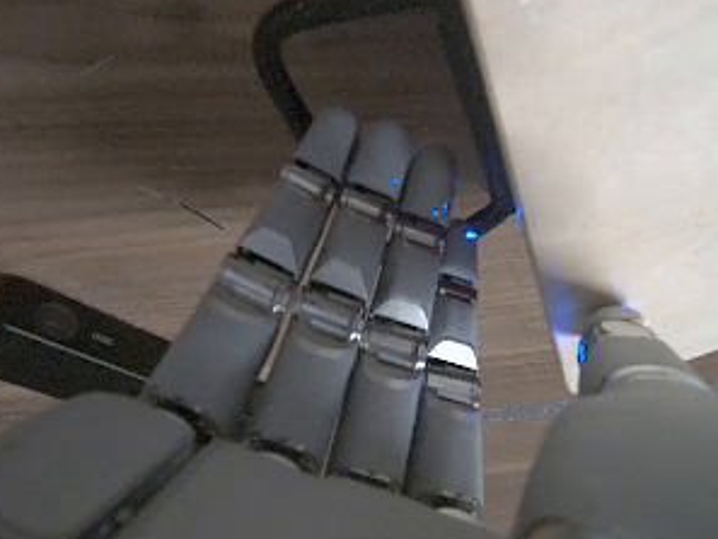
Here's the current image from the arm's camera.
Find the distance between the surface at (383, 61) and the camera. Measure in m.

0.220m

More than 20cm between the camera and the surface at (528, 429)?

yes

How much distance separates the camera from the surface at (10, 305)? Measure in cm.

26.0cm

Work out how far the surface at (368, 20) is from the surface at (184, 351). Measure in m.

0.153m

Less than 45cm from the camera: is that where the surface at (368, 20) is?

yes

